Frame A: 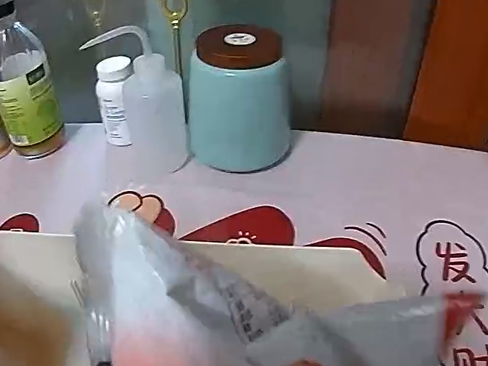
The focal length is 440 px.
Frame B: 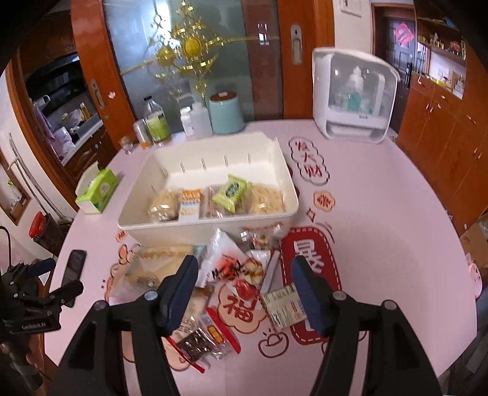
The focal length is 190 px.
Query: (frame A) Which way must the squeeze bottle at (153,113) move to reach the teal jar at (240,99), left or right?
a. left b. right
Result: b
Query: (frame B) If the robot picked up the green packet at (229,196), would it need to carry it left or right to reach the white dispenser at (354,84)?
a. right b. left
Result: a
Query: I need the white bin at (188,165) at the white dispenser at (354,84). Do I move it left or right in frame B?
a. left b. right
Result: b
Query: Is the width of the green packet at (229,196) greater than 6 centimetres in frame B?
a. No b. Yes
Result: a
